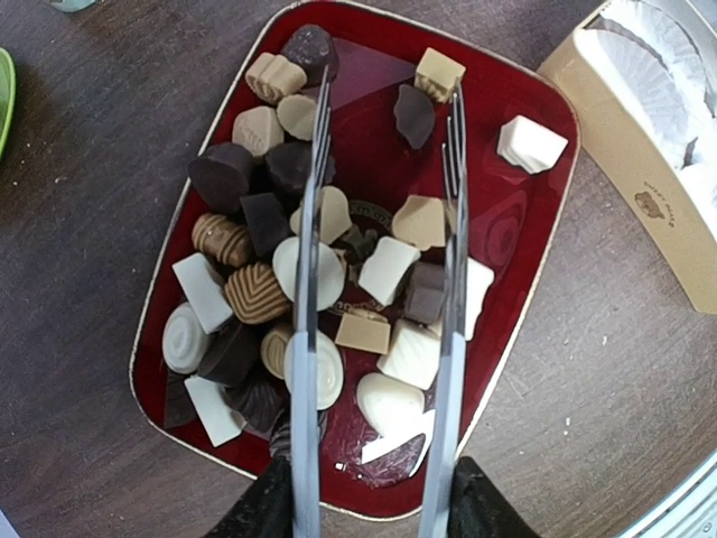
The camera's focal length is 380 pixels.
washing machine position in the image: no washing machine in view
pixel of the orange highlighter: can't see any orange highlighter
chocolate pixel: <392, 269>
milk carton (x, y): milk carton not visible
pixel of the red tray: <528, 202>
